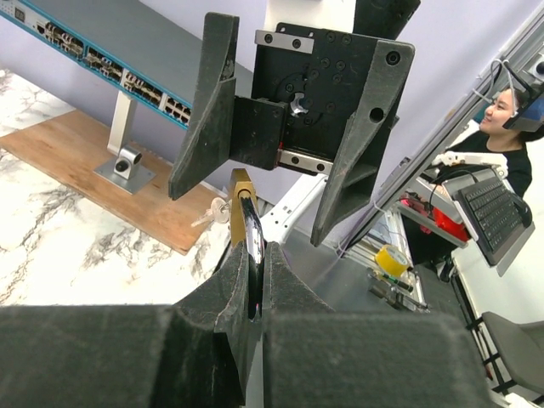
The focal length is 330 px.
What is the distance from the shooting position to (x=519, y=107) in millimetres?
533

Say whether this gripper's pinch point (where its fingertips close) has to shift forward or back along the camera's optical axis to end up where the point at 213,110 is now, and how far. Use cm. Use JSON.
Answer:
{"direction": "forward", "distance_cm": 5.9}

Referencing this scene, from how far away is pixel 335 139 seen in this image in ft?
0.77

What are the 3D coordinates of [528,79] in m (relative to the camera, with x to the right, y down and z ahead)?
(0.483, -0.245, 0.626)

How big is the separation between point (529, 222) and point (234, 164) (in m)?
0.76

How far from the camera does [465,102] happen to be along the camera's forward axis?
68.8cm

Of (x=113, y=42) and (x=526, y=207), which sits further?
(x=526, y=207)

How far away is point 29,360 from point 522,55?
0.82 m

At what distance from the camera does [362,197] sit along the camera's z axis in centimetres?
22.8

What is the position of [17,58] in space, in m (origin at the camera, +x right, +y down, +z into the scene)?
(-0.651, -0.380, 0.835)

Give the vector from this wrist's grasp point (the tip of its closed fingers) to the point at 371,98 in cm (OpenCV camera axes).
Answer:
(6.1, -8.1, 3.8)

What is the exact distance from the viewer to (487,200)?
2.209ft

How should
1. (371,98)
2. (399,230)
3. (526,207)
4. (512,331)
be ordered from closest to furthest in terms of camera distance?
(371,98), (526,207), (399,230), (512,331)

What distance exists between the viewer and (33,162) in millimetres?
663

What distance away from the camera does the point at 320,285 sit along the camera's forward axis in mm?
823

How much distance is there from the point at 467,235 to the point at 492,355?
1.33 meters

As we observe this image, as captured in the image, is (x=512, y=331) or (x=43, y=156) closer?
(x=43, y=156)

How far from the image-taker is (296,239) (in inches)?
35.74

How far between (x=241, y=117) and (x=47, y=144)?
0.66 metres

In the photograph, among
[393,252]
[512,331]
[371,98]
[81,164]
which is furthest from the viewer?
[512,331]

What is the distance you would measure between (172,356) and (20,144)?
2.730ft

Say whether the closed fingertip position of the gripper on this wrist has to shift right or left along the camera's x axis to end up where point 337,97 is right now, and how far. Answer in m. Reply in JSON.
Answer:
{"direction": "right", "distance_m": 0.048}

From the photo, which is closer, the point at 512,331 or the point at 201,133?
the point at 201,133

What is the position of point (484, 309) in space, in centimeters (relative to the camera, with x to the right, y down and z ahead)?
(158.2, 76.3, 247.3)

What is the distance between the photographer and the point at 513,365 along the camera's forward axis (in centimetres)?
164.2

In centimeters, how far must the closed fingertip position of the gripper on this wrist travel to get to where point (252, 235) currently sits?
0.9

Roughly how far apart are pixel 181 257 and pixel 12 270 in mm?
276
